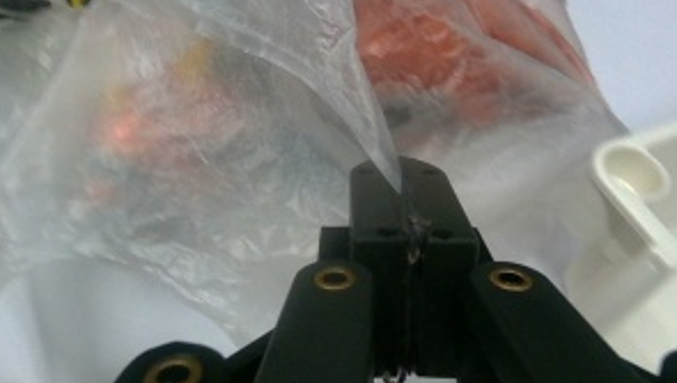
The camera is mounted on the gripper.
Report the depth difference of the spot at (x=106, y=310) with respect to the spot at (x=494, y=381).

11.6 cm

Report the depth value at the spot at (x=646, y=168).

12.9 cm

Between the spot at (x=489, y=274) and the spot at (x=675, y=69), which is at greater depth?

the spot at (x=675, y=69)

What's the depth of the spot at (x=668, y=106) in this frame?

25.9 cm

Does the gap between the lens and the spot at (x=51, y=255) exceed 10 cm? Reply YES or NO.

YES

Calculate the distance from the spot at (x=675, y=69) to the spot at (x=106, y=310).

31.1 cm

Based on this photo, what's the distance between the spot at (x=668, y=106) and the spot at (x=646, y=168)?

16.4 cm

